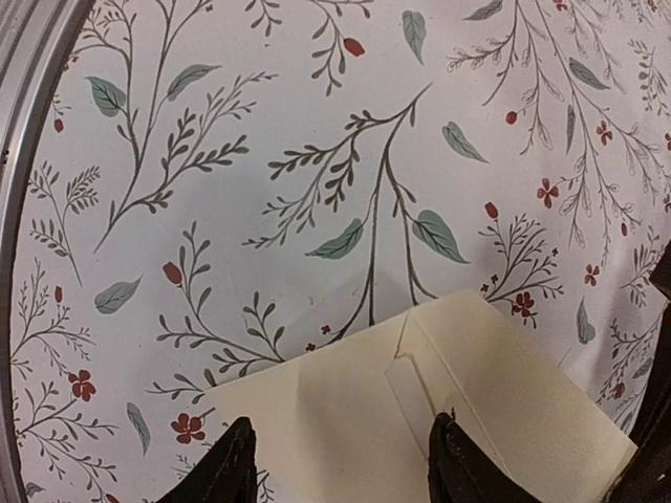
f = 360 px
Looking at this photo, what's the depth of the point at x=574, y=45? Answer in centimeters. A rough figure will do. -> 16 centimeters
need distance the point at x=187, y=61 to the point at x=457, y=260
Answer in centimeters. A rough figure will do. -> 16 centimeters
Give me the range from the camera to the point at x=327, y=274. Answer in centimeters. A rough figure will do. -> 15 centimeters
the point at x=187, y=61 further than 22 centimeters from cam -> No
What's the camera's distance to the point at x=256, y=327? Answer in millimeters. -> 151 millimeters
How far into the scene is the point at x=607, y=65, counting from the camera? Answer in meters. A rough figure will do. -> 0.16 meters
